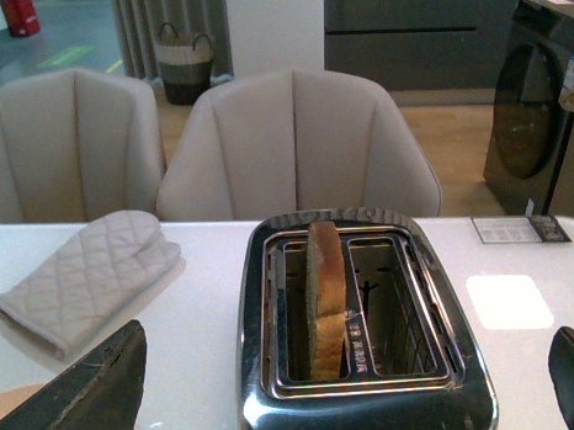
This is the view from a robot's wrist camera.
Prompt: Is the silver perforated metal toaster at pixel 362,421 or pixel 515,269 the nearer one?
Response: the silver perforated metal toaster at pixel 362,421

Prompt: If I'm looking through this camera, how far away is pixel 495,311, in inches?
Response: 23.9 inches

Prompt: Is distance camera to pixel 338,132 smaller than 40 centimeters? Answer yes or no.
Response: no

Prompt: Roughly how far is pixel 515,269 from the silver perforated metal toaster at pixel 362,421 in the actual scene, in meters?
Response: 0.500 meters

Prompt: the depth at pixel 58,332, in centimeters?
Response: 55.4 centimeters

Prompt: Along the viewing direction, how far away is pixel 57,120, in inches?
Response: 39.0 inches

